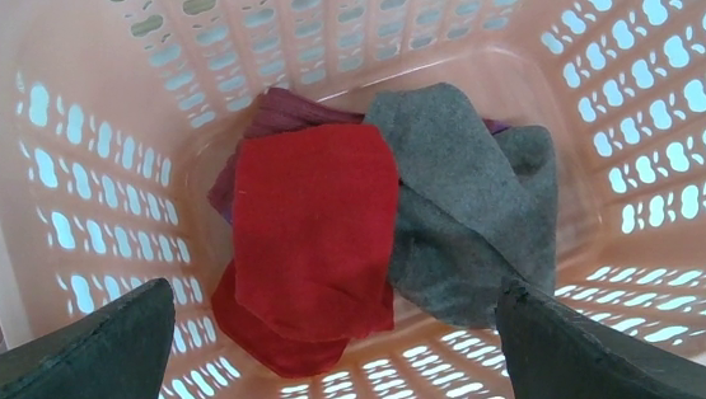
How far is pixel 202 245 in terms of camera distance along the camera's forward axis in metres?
0.305

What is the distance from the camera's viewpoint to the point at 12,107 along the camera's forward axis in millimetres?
169

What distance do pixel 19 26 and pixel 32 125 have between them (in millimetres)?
31

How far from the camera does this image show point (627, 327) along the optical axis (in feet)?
0.665

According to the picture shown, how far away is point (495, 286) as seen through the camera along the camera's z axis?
0.908 feet

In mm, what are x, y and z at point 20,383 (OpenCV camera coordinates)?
(-49, 27, 77)

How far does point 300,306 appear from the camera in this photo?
0.253m

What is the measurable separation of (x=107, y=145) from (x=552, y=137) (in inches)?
9.82

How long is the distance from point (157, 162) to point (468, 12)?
0.601ft

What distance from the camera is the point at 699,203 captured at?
0.258 metres

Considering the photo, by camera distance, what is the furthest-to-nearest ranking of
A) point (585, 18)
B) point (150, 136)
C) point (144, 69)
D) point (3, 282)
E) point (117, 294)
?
point (585, 18)
point (150, 136)
point (144, 69)
point (117, 294)
point (3, 282)

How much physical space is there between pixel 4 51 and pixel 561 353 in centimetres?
17.6

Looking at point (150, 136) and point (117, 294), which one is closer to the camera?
point (117, 294)

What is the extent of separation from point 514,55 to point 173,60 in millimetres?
206

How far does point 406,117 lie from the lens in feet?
0.958

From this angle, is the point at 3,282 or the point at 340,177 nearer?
the point at 3,282

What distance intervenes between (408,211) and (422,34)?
0.100 meters

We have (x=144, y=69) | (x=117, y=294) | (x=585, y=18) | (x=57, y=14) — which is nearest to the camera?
(x=57, y=14)

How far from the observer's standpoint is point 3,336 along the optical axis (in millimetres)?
144

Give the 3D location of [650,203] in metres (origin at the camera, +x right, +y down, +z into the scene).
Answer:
(0.157, 0.003, 0.291)

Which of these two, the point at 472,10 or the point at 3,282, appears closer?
the point at 3,282

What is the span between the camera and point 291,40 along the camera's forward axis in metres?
0.266

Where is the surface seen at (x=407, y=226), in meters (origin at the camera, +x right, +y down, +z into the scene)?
(0.029, 0.015, 0.288)
